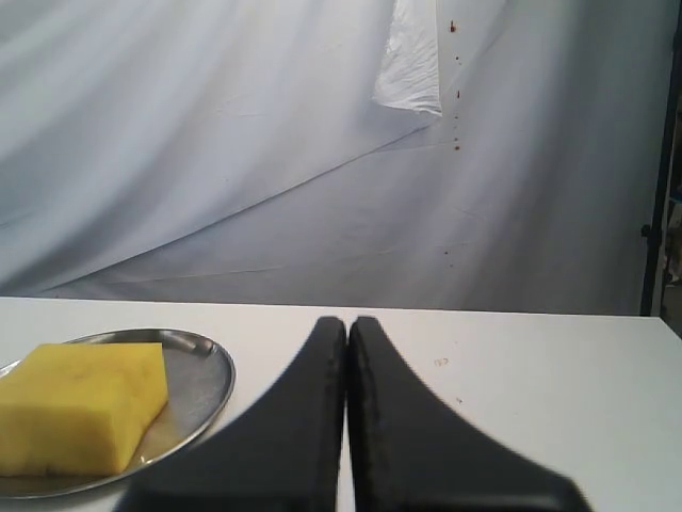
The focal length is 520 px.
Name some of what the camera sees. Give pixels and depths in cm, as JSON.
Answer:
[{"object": "plate", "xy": [197, 378], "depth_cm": 55.8}, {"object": "sponge", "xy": [80, 405], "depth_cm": 41.7}]

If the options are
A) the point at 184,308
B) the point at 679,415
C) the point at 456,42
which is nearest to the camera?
the point at 679,415

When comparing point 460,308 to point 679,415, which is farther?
point 460,308

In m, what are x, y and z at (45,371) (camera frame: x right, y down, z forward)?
(-0.260, 0.121, 0.468)

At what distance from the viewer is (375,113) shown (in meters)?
1.180

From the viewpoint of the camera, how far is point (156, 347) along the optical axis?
511mm

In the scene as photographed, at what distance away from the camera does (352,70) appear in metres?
1.154

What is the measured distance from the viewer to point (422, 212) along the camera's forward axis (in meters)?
1.242

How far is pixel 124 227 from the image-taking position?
1.276 m

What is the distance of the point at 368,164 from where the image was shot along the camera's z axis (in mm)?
1217

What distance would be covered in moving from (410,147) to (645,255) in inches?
23.90

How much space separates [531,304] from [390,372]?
129.1cm

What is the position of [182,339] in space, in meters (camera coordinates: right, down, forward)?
(-0.184, 0.124, 0.619)

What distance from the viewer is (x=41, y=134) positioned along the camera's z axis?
3.987 ft

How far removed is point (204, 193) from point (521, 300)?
2.649 feet

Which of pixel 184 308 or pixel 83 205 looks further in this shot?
pixel 83 205

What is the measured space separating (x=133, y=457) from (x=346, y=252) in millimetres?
863

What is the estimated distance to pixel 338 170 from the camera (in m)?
1.221
